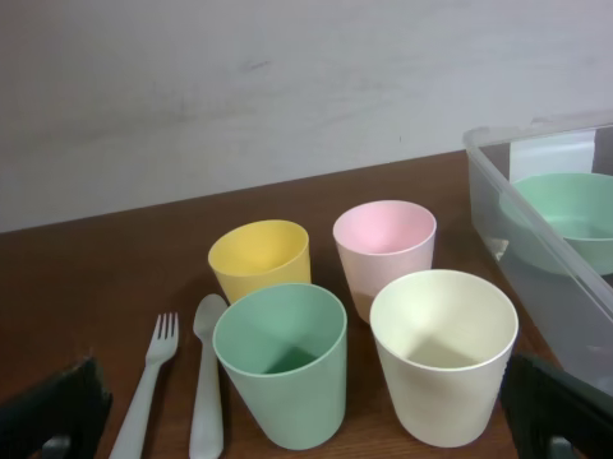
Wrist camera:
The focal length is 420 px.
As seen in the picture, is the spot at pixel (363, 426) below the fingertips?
yes
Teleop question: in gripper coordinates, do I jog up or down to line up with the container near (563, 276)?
down
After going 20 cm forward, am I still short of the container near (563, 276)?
no
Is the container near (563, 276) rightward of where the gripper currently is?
yes
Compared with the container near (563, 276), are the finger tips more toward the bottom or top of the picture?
bottom
